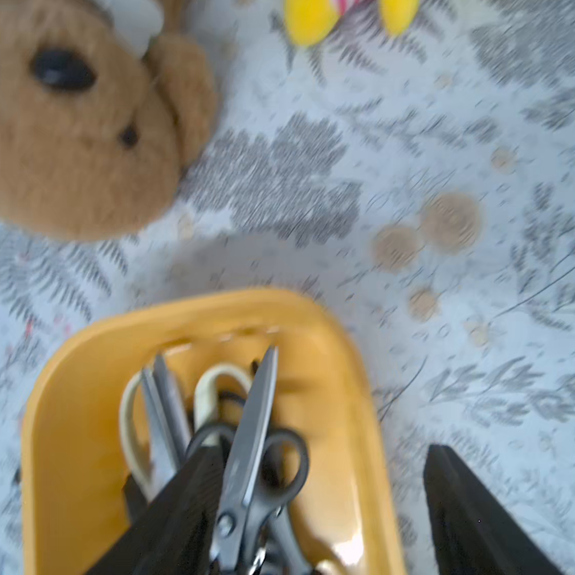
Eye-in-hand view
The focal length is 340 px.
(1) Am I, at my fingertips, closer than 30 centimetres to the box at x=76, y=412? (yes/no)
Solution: yes
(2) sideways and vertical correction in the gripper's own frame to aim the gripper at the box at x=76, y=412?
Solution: left 13.0 centimetres, down 5.6 centimetres
